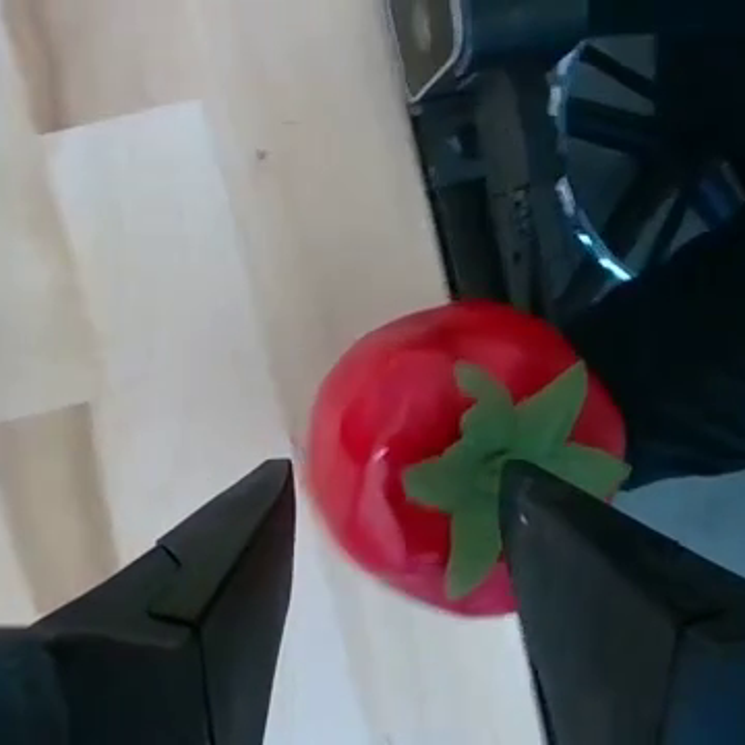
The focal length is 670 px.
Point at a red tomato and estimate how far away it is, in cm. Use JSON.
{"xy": [392, 402], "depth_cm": 12.4}
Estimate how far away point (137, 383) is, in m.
0.179
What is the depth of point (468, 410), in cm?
12.0
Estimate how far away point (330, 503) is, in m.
0.133
